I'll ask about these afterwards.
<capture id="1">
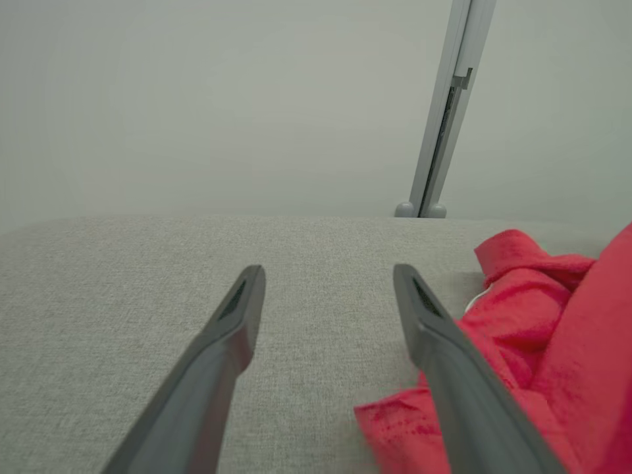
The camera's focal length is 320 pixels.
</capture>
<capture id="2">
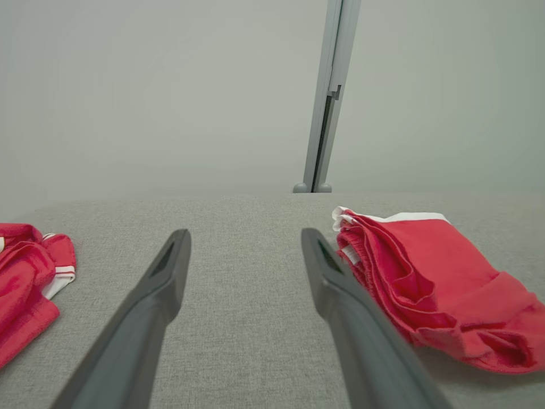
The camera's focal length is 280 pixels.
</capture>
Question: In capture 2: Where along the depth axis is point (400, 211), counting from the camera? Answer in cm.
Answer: About 43.6 centimeters

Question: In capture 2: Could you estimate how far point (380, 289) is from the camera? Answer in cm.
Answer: About 20.9 centimeters

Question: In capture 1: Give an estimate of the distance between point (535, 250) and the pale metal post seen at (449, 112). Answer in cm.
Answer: About 50.1 centimeters

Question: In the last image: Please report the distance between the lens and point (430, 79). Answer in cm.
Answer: About 73.3 centimeters

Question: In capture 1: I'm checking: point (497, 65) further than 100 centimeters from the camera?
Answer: Nope

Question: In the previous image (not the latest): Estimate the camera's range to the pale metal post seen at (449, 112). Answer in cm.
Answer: About 62.1 centimeters

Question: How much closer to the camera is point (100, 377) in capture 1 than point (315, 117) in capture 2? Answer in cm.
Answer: 57.2 centimeters

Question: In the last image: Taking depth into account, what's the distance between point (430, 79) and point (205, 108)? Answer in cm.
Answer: About 56.9 centimeters

